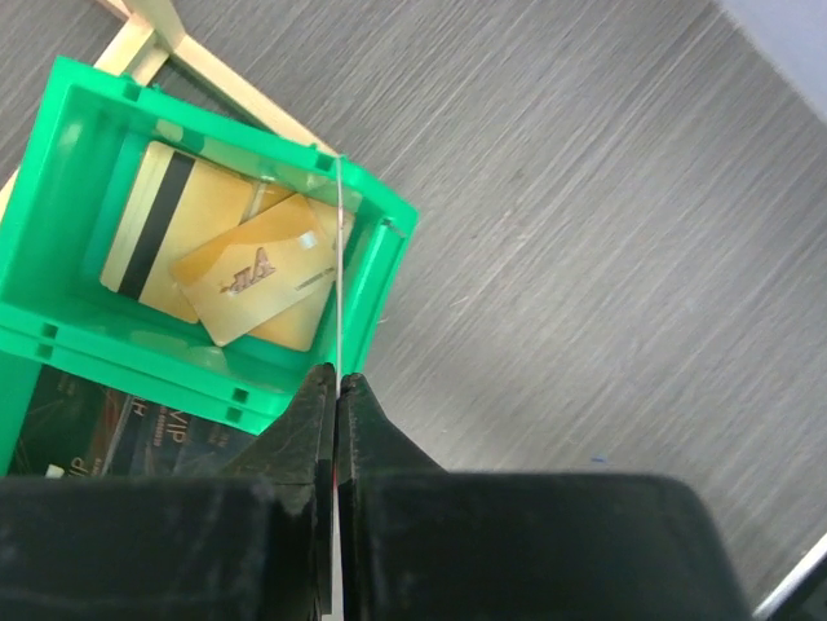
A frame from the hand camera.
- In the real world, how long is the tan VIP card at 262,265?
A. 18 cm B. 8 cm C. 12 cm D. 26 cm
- B
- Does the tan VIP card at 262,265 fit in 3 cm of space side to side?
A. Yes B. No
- B
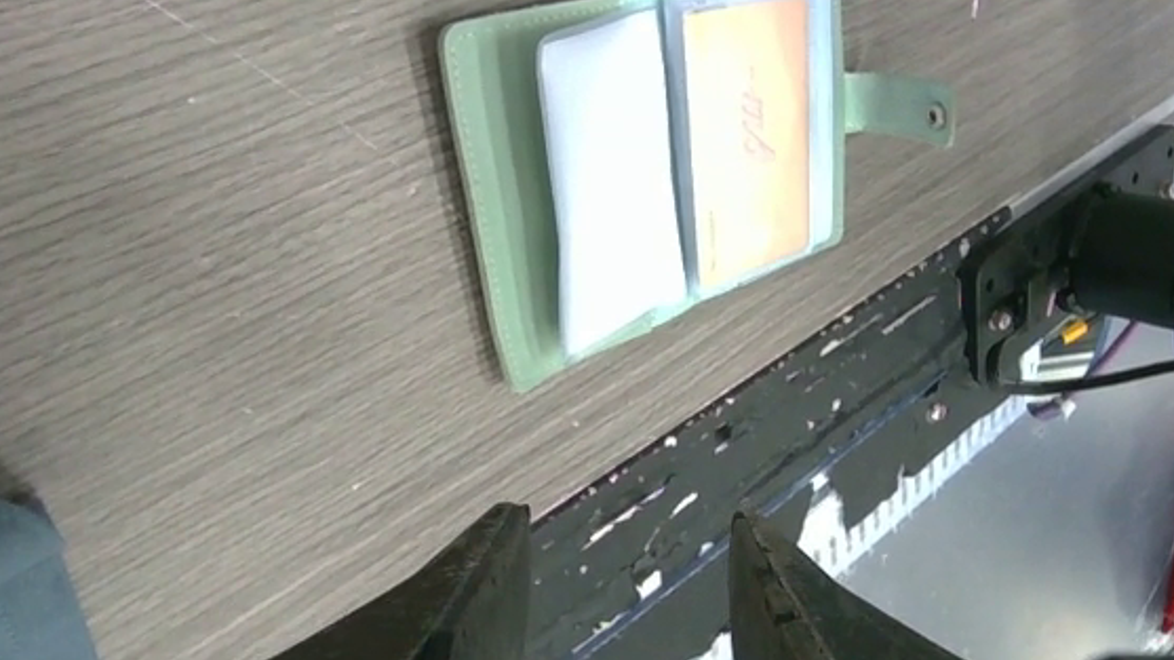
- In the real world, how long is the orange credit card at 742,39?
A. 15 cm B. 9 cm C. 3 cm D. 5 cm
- B
